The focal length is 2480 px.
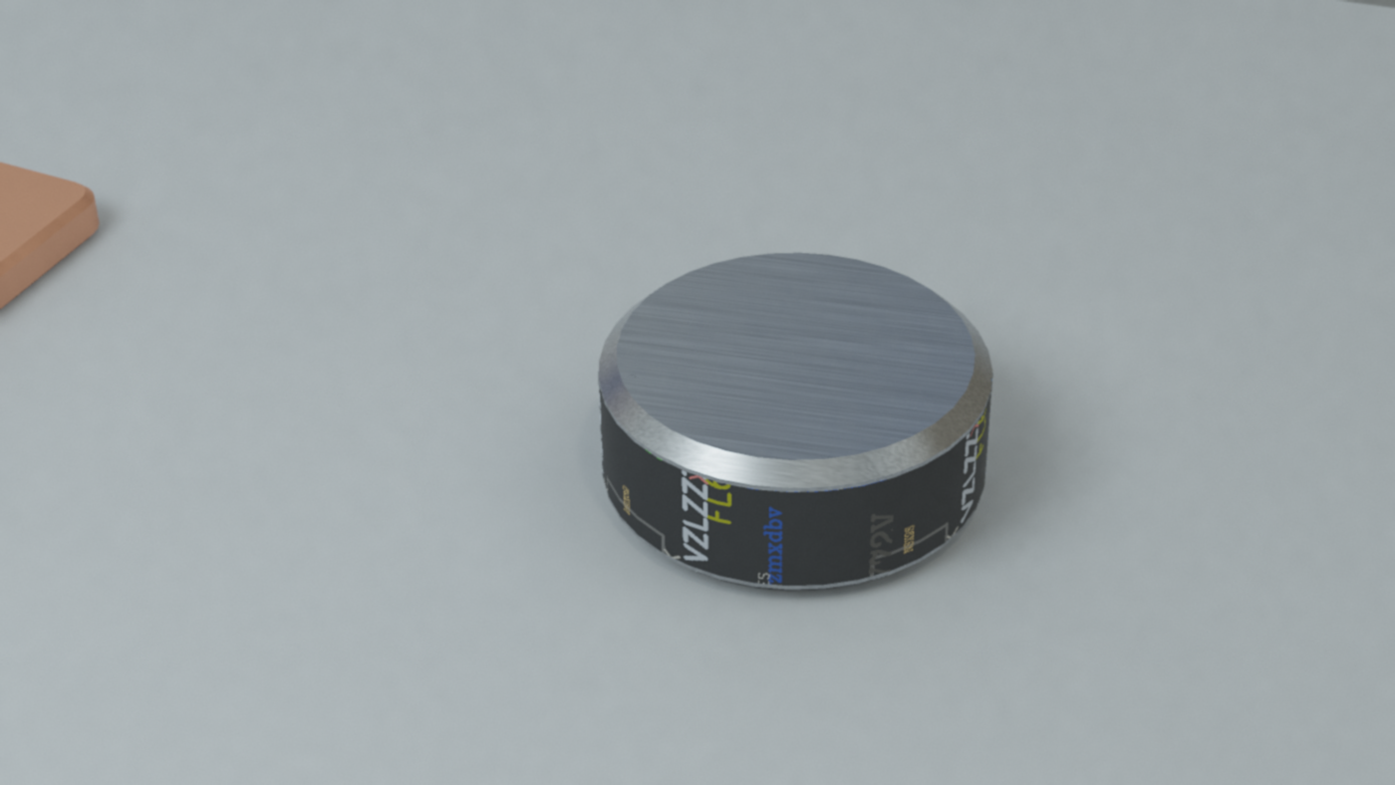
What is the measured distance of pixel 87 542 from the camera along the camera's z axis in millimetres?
538

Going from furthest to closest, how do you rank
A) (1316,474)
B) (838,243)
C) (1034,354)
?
(838,243), (1034,354), (1316,474)

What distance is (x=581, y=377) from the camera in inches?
23.03

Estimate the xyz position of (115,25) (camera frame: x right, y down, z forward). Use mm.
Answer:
(-172, -108, 730)

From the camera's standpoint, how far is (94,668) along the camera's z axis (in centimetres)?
50.5

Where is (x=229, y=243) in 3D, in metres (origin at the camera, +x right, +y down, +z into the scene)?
(-0.120, -0.038, 0.634)

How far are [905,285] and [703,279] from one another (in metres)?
0.045

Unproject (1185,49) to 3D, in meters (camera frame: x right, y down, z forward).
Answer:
(0.140, -0.099, 0.711)

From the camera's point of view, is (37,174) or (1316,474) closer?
(1316,474)

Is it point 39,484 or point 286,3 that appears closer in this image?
point 39,484

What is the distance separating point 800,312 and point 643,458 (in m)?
0.055

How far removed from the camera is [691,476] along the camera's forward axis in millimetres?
507

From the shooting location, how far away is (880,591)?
1.712 ft

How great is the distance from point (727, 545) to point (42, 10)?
1.102 feet

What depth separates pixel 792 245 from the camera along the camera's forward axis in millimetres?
630

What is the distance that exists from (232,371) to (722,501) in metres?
0.145

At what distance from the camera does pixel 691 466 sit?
50.6cm

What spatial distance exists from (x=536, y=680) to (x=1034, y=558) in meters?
0.111

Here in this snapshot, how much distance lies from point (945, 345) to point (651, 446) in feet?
0.229

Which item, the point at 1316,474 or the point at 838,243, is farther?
the point at 838,243

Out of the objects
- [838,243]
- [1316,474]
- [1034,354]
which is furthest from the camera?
[838,243]

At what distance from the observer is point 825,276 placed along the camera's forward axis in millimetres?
555

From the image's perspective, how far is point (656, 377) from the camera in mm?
525
